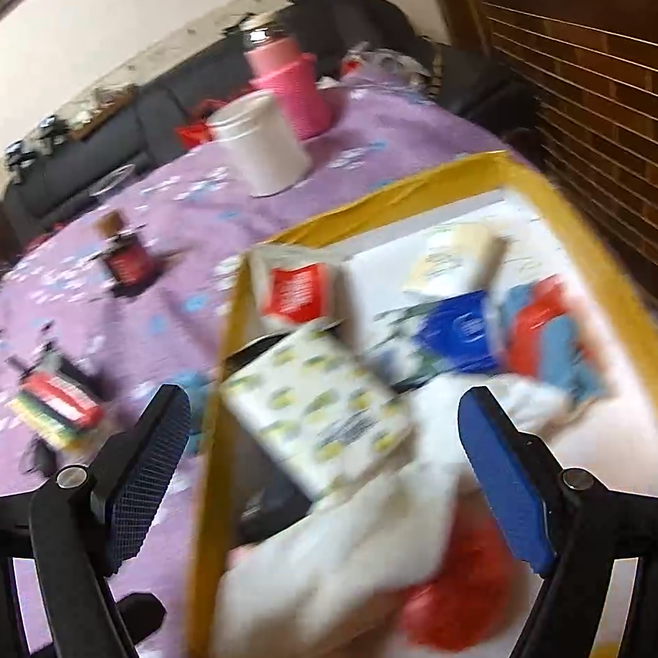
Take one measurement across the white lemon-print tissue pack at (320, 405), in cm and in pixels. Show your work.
True size ~ 6.0 cm
Edges: (269, 454), (364, 365)
Apparent size = sqrt((364 - 269)**2 + (454 - 365)**2) = 130 px
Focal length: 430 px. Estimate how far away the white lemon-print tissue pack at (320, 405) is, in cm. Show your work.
Distance = focal length * true size / apparent size = 430 * 6.0 / 130 = 19.8 cm
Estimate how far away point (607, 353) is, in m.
0.191
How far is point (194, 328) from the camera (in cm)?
37.3
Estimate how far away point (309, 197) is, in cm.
45.6
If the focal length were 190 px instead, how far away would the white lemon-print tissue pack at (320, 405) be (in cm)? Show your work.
Distance = focal length * true size / apparent size = 190 * 6.0 / 130 = 8.8 cm
